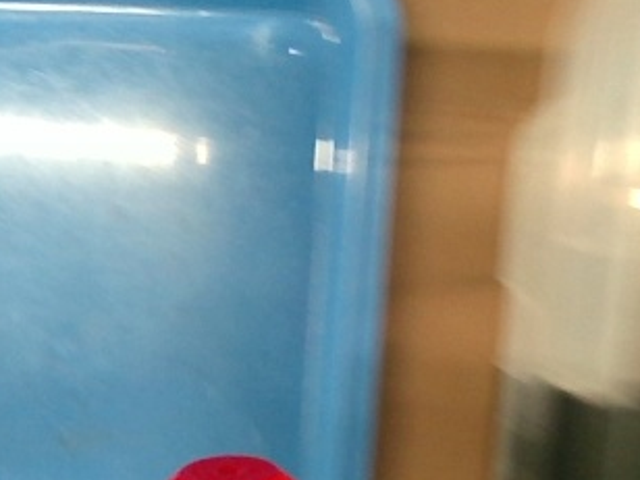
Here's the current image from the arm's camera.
camera range to pixel [323, 223] - 335 mm
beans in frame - false
the blue tray at [59, 277] distance from lens - 340 mm
distance camera to pixel [104, 17] - 333 mm
